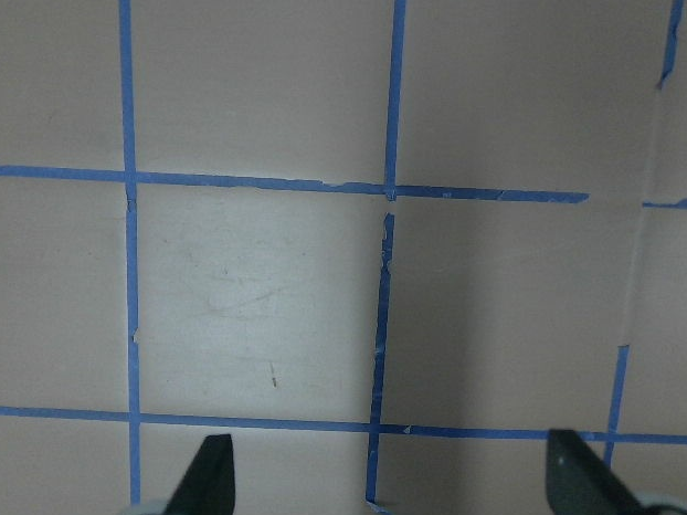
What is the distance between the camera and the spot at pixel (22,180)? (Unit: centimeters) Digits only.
47.3
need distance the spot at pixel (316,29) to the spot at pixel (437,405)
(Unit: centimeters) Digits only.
37.4
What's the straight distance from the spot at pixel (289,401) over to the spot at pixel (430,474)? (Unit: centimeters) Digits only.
16.4
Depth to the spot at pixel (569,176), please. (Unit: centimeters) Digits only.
47.4
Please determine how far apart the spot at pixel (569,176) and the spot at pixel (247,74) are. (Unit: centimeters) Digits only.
30.8
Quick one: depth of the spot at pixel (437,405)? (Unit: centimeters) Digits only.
51.3
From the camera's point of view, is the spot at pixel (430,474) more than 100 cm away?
no
